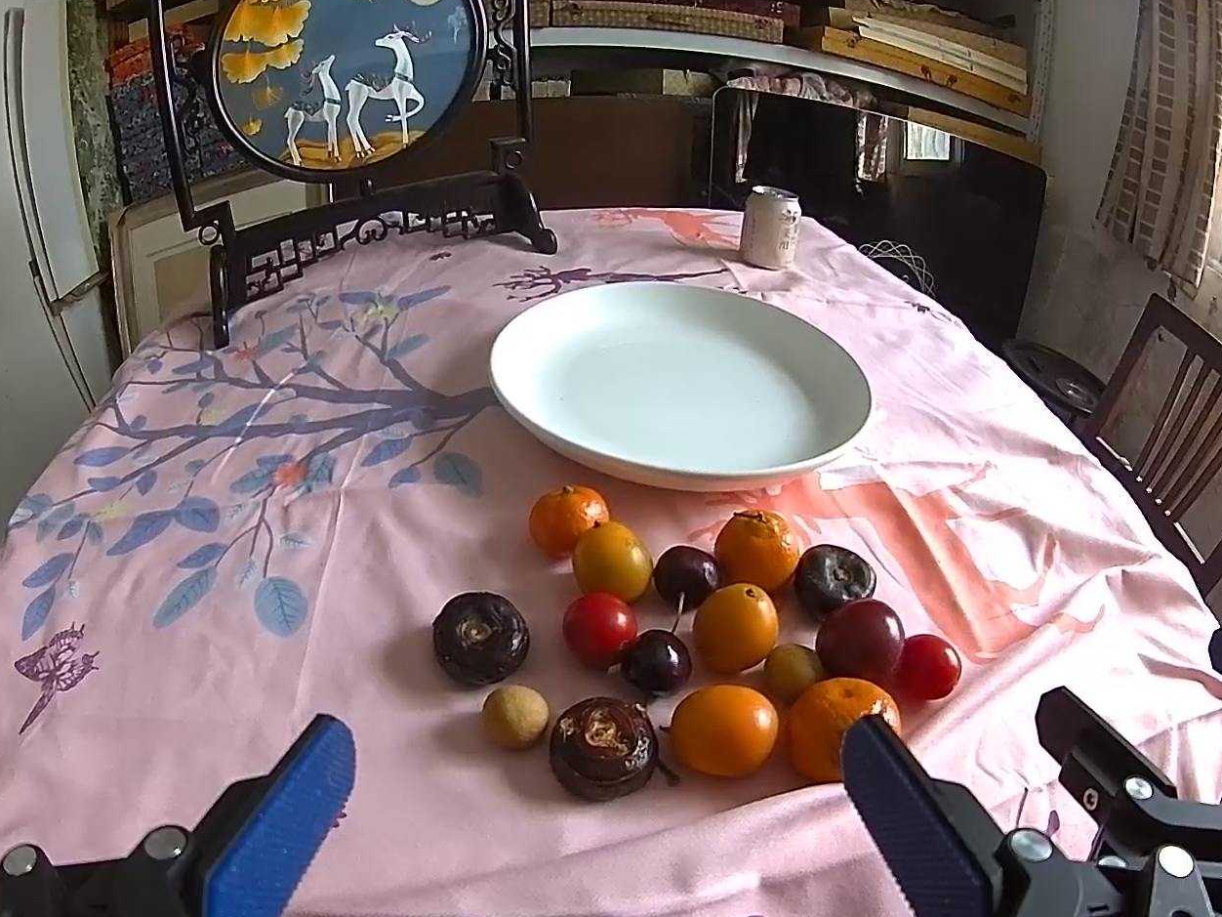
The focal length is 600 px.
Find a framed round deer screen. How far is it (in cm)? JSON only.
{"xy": [347, 64], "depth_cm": 42.4}
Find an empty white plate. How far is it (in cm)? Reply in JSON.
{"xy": [840, 387], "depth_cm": 38.3}
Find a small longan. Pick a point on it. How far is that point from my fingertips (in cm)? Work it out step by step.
Where the fingertips would meet: pixel (594, 702), depth ≈ 13.1 cm
Small longan: pixel (515, 716), depth ≈ 21.6 cm
Ahead = object depth - fingertip depth = 21.6 - 13.1 = 8.5 cm
Right of the fingertips ≈ -2.9 cm
Down from the fingertips ≈ 2.8 cm
Total distance = √(ahead² + right² + down²) = √(8.5² + (-2.9)² + 2.8²) = 9.4 cm
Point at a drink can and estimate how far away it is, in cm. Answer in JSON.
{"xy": [769, 228], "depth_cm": 57.7}
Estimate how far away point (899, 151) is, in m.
1.063
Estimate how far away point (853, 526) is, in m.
0.318
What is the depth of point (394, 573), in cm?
28.5
